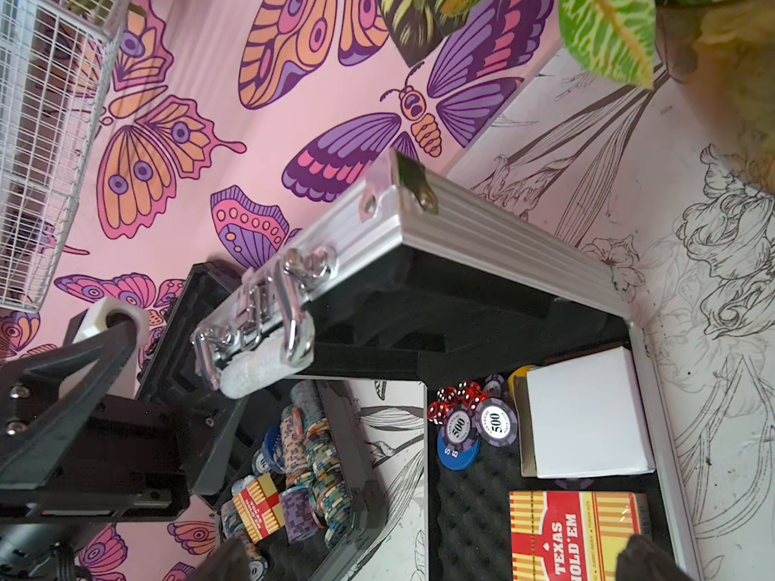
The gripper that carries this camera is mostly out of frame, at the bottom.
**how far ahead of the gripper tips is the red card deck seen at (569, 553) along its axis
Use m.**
Roughly 0.111 m.

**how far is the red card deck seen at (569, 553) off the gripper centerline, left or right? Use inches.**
Best guess: 3.4 in to the right.

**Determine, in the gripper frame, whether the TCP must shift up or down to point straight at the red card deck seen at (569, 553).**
Go down.

